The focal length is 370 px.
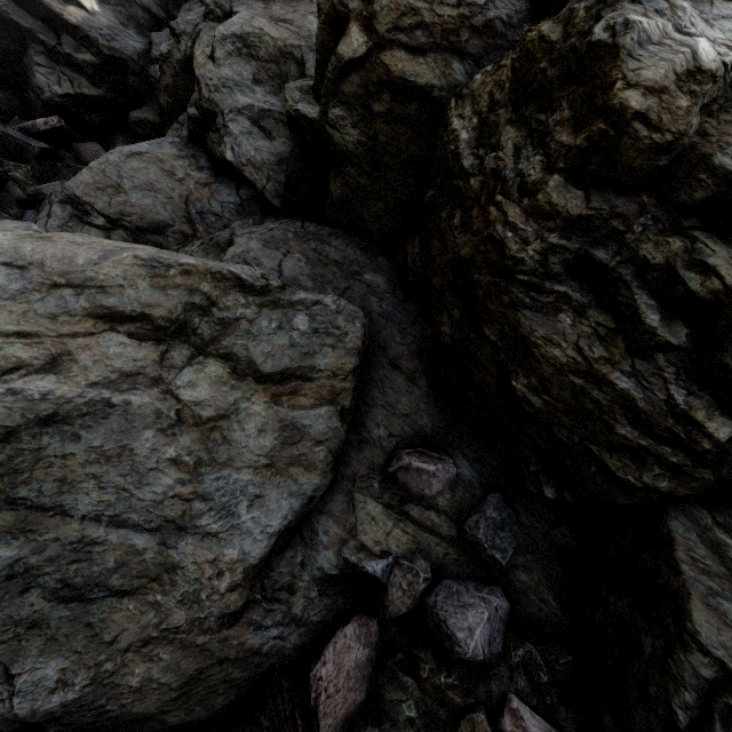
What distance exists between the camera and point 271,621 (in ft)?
9.86

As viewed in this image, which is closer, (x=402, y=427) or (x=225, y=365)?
(x=225, y=365)

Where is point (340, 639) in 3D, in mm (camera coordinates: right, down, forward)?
(-208, 2212, 2955)

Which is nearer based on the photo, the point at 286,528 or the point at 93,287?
the point at 93,287

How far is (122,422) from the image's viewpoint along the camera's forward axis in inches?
101

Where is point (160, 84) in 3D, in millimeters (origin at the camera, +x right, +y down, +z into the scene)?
(-4409, -6054, 7859)

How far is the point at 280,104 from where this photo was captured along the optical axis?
6.13 metres

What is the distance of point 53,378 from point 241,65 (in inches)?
256

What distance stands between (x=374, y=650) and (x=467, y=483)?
5.44 ft

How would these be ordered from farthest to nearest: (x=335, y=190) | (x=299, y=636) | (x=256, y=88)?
(x=256, y=88)
(x=335, y=190)
(x=299, y=636)

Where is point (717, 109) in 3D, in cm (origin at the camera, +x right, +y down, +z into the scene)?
(229, -167, 238)

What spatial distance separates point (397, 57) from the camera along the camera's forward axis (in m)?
3.89

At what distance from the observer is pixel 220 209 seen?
227 inches

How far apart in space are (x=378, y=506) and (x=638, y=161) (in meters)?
3.34

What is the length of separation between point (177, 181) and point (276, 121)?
6.21 ft

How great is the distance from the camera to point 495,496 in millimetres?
3592

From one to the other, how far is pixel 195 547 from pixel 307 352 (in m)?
1.78

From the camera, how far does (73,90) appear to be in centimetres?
801

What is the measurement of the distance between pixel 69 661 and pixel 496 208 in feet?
14.5

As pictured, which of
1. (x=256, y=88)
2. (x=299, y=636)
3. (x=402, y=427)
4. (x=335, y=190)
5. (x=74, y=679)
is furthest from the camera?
(x=256, y=88)

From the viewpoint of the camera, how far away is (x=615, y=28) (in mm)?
2264

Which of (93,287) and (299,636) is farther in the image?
(299,636)

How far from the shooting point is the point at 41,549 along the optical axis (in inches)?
96.6
